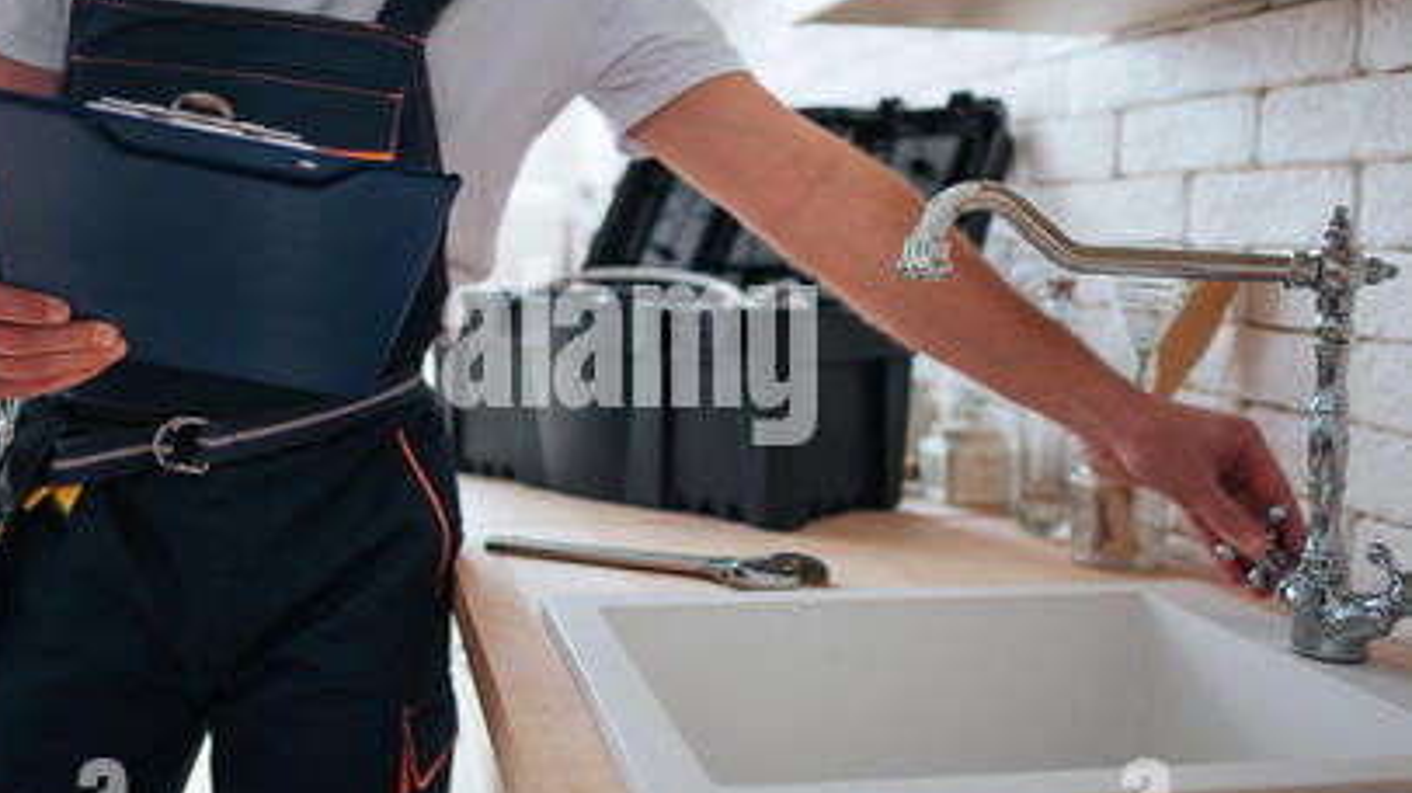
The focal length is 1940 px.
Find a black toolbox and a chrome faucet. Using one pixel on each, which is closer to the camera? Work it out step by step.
Black toolbox: pixel (711, 429), depth ≈ 164.0 cm
Chrome faucet: pixel (1326, 422), depth ≈ 118.2 cm
Compare the depths: 118.2 < 164.0
Closer to the camera: chrome faucet
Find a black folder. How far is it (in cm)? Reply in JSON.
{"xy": [199, 238], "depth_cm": 105.8}
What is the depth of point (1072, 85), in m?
1.713
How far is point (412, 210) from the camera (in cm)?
107.1
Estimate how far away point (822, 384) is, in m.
1.641
